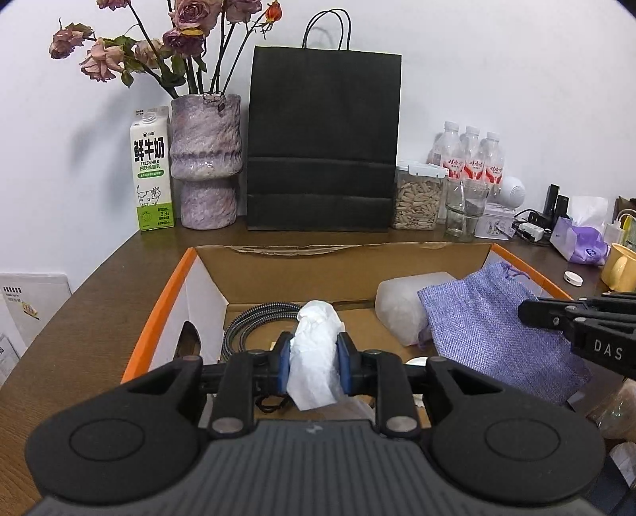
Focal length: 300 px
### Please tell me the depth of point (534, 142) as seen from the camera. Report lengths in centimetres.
~59.0 centimetres

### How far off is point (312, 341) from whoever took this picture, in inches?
~5.4 inches

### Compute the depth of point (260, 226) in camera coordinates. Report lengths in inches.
~20.1 inches

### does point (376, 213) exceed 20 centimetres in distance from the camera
yes

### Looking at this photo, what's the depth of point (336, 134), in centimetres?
~46.2 centimetres

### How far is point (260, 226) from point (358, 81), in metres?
~0.304 metres

